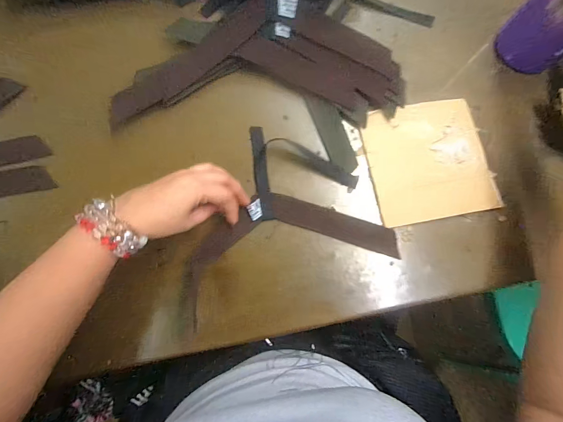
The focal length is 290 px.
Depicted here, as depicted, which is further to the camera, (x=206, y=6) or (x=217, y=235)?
(x=206, y=6)

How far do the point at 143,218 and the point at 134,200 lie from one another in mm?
19

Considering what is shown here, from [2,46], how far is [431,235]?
2.416ft

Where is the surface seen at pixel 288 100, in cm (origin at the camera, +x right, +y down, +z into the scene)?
(0.9, -15.0, 40.1)

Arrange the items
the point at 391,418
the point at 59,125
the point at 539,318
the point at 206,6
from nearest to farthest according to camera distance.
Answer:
the point at 391,418, the point at 539,318, the point at 59,125, the point at 206,6

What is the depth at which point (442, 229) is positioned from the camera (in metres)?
0.380

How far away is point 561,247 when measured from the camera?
305 mm

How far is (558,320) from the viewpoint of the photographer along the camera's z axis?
11.90 inches

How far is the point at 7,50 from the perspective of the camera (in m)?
0.494

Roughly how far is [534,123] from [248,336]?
48.4cm

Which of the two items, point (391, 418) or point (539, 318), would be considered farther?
point (539, 318)

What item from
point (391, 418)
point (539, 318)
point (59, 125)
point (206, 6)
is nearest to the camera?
point (391, 418)

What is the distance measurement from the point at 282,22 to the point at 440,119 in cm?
24.6

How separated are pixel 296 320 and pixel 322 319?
0.031 metres

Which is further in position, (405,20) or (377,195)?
(405,20)

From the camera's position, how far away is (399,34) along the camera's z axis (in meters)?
0.435

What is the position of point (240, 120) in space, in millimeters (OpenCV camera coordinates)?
(-55, -121, 395)

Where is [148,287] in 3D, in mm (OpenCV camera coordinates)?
(-162, 93, 358)

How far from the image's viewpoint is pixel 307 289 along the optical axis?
359 mm

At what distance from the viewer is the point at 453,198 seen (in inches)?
15.17

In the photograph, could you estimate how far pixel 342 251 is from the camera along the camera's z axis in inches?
14.32

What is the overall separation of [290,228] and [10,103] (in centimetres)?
41.0

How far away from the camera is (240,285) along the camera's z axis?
0.357 m
